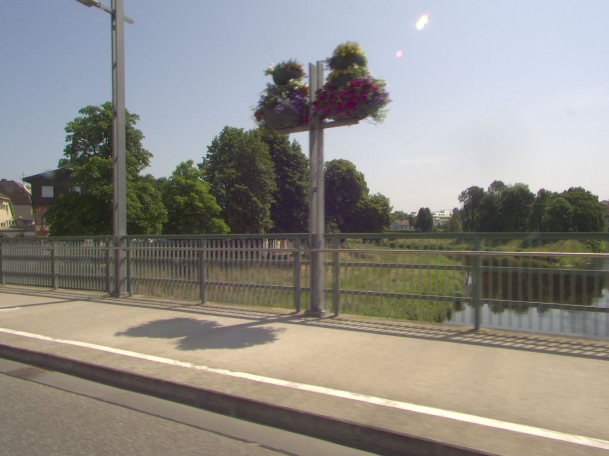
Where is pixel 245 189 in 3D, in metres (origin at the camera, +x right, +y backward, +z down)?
(-6.71, -47.55, -4.22)

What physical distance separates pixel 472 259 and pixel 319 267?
237 centimetres

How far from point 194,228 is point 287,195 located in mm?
16365

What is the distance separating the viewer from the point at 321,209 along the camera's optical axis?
682 centimetres

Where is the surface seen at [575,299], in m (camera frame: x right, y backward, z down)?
(3.27, -5.02, 0.83)

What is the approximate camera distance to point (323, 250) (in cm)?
682

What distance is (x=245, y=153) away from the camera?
161ft

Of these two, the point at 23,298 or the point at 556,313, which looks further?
the point at 23,298

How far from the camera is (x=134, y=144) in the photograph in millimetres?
34880

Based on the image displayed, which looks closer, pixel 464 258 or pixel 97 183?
pixel 464 258

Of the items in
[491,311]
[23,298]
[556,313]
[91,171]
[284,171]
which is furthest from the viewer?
[284,171]

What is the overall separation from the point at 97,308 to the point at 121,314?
0.88 m

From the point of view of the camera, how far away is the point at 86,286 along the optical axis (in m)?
9.89

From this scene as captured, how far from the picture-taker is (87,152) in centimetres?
3666

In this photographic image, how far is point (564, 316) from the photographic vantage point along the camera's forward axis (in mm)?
5039

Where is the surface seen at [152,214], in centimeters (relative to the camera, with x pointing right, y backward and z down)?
(-1277, -3497, -109)

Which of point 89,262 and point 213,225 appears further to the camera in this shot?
point 213,225

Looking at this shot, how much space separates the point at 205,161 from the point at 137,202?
1797cm

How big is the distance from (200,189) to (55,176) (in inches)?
964

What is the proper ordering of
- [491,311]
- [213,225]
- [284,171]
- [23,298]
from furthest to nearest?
1. [284,171]
2. [213,225]
3. [23,298]
4. [491,311]

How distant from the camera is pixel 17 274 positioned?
36.9 feet

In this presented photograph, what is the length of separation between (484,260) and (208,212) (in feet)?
129

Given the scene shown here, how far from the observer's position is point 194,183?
41.9 metres
